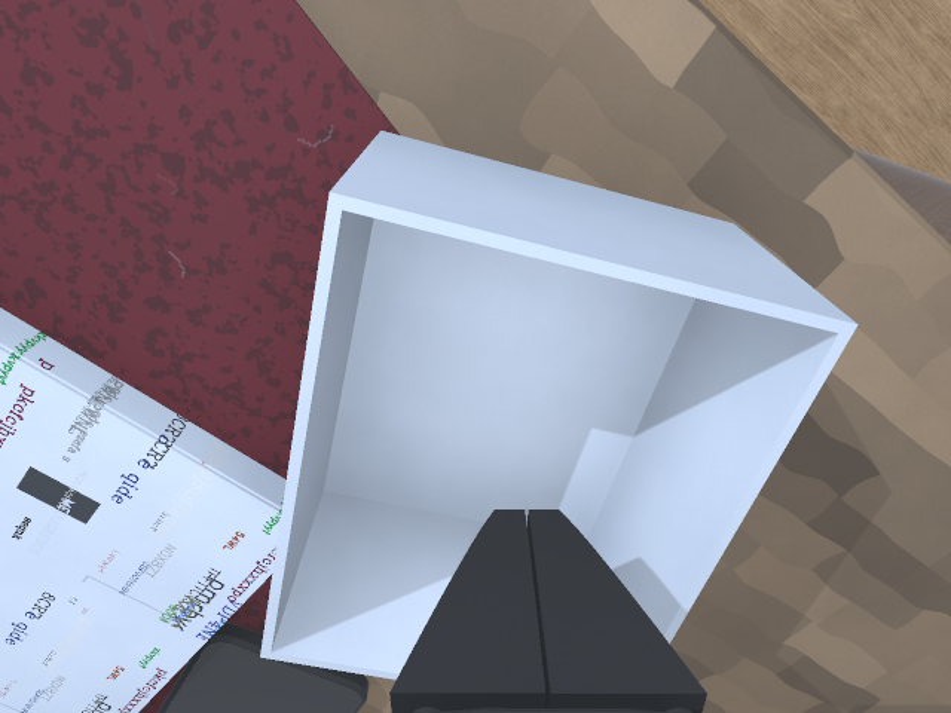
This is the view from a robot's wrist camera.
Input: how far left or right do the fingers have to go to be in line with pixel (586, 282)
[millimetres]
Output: right: 20 millimetres
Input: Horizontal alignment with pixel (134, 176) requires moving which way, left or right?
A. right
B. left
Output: B.
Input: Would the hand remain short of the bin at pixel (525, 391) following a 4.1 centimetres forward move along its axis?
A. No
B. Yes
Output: B.
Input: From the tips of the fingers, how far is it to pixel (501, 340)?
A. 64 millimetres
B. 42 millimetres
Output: A.
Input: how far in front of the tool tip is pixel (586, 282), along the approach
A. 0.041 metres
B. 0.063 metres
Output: B.
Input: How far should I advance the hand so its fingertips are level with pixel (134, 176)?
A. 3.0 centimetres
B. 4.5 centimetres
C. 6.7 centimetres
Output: C.
